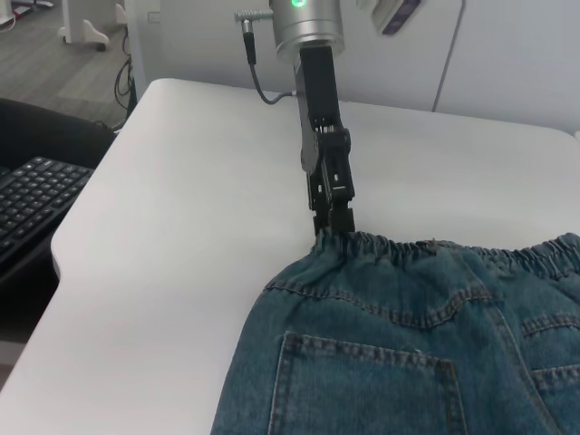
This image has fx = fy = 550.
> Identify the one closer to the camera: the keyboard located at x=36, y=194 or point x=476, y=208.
point x=476, y=208
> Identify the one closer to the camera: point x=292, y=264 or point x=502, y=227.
point x=292, y=264
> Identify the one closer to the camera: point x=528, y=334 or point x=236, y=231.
point x=528, y=334
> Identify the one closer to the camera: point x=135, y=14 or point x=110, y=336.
point x=110, y=336
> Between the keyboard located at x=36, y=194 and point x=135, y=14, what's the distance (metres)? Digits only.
0.91
